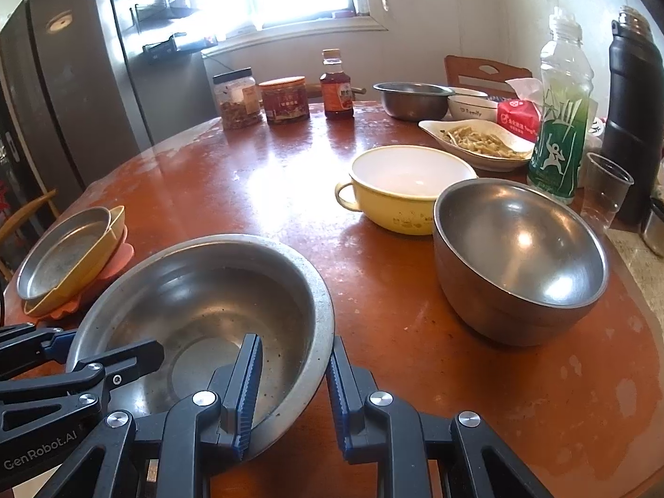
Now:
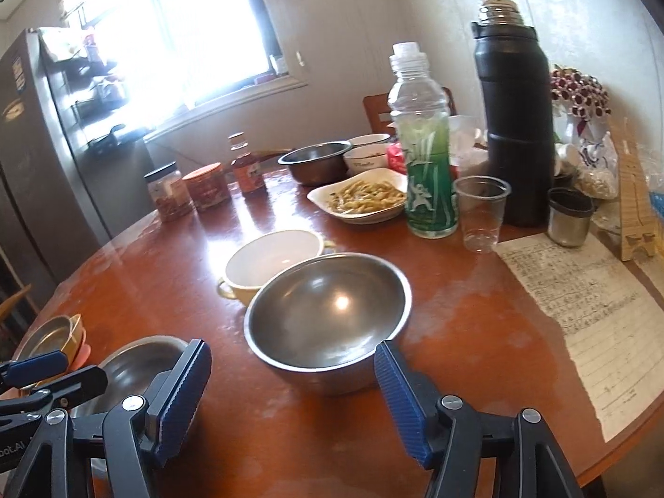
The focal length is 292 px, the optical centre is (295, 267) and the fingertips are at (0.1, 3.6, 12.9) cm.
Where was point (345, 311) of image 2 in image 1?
[525, 248]
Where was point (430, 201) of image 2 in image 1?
[562, 165]
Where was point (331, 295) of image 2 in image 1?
[512, 225]
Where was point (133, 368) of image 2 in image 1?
[193, 275]
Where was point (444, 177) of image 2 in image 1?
[579, 146]
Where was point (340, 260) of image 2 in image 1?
[520, 189]
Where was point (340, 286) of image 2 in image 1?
[521, 218]
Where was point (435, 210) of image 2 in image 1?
[564, 174]
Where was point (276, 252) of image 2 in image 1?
[408, 167]
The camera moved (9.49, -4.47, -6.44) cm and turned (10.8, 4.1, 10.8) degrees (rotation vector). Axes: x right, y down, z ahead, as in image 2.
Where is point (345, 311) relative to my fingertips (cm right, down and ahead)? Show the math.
In image 1: (525, 248)
Lens distortion: too large to triangulate
Estimated depth ≈ 22.8 cm
Right of the camera = (x − centre x) × depth / focal length = (345 − 295) × 22.8 / 292 = 3.9 cm
Down from the camera = (y − centre y) × depth / focal length = (311 − 267) × 22.8 / 292 = 3.4 cm
Offset = (right, down, depth) − fingertips = (3.9, 3.4, 22.8) − (0.1, 3.6, 12.9) = (3.8, -0.2, 9.9) cm
Would closing now pinch that exact spot? no
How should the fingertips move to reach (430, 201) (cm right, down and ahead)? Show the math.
In image 1: (562, 165)
Lens distortion: too large to triangulate
Estimated depth ≈ 30.5 cm
Right of the camera ≈ 15.6 cm
Down from the camera ≈ -7.6 cm
Offset = (right, down, depth) − fingertips = (15.6, -7.6, 30.5) − (0.1, 3.6, 12.9) = (15.5, -11.2, 17.6) cm
Would closing now pinch that exact spot? no
